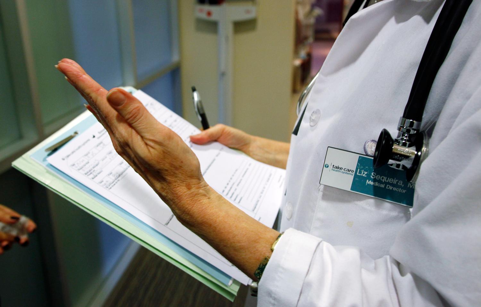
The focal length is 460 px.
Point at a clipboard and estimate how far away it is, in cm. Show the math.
Pixel: (118, 214)
Opposite edges: (35, 146), (233, 299)
Size in pixels = √((233 - 35)² + (299 - 146)²) = 250 px
Real size ≈ 22.5 cm
Depth = focal length × real size / size in pixels = 460 × 22.5 / 250 = 41.4 cm
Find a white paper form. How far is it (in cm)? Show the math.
Pixel: (149, 206)
Opposite edges: (53, 154), (278, 208)
Size in pixels = √((278 - 53)² + (208 - 154)²) = 231 px
Real size ≈ 23.1 cm
Depth = focal length × real size / size in pixels = 460 × 23.1 / 231 = 46.0 cm
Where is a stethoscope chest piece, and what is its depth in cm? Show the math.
Pixel: (402, 151)
Opposite edges: (374, 151), (428, 151)
Size in pixels = 428 - 374 = 54 px
Real size ≈ 4.1 cm
Depth = focal length × real size / size in pixels = 460 × 4.1 / 54 = 34.9 cm
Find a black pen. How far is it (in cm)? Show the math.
Pixel: (199, 109)
Opposite edges: (192, 86), (206, 129)
Size in pixels = √((206 - 192)² + (129 - 86)²) = 45 px
Real size ≈ 5.7 cm
Depth = focal length × real size / size in pixels = 460 × 5.7 / 45 = 58.3 cm
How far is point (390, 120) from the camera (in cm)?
37.6
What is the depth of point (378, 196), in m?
0.38
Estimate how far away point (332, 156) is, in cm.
39.4
